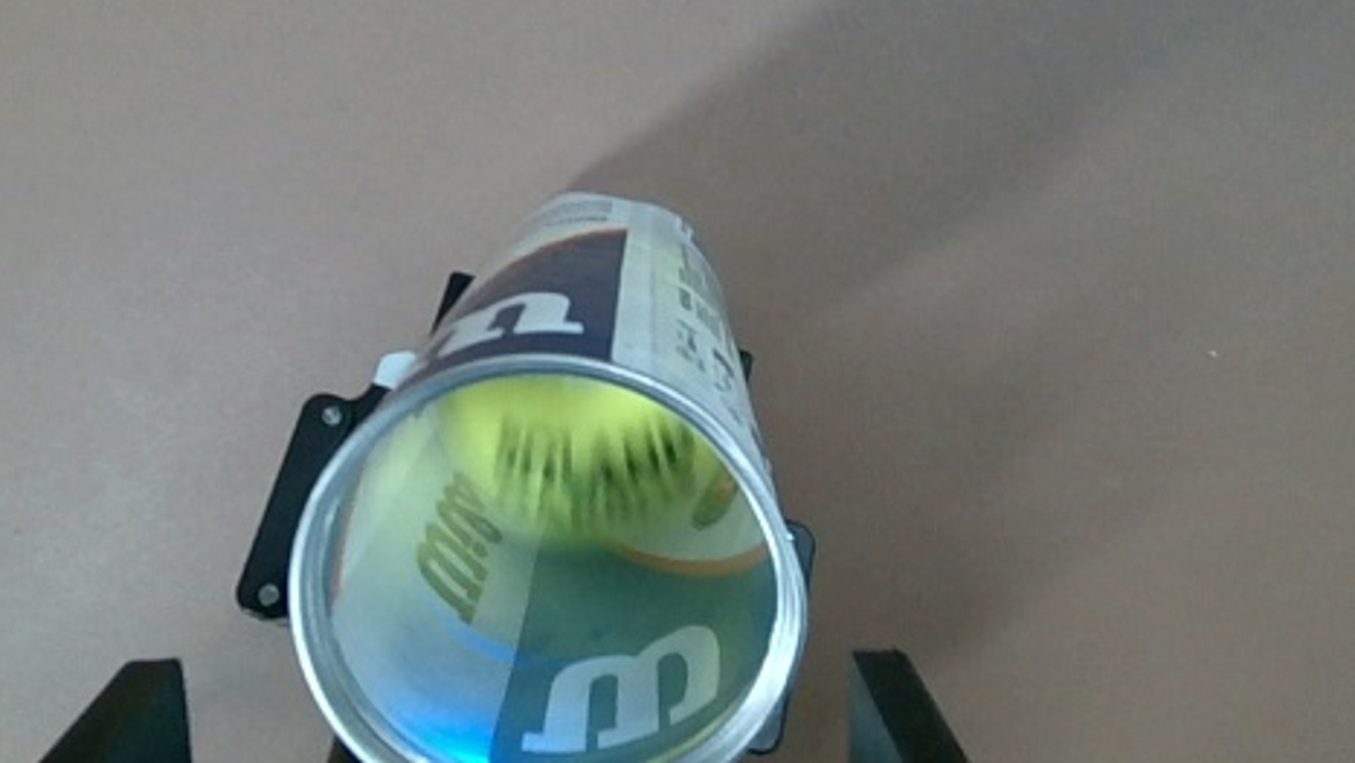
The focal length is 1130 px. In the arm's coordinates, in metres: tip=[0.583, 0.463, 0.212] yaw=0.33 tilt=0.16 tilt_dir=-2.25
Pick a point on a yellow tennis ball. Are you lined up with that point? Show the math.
Yellow tennis ball: at (558, 465)
Where the gripper would land: (572, 524)
Error right in the picture ≈ -0.004 m
Error up in the picture ≈ 0.009 m
Picture right, in the arm's axes = (cos(yaw), sin(yaw)) = (cos(0.33), sin(0.33)) = (0.946, 0.324)
Picture up, in the arm's axes = (-sin(yaw), cos(yaw)) = (-0.324, 0.946)
Move = error right × picture right + error up × picture up = -0.004 × (0.946, 0.324) + 0.009 × (-0.324, 0.946) = (-0.007, 0.007) m
Target = tip + move = (0.583, 0.463) + (-0.007, 0.007) = (0.576, 0.470) m
Distance to move = √((-0.007)² + 0.007²) = 0.010 m
Lined up (within 0.02 m)? 0.010 < 0.02, so yes
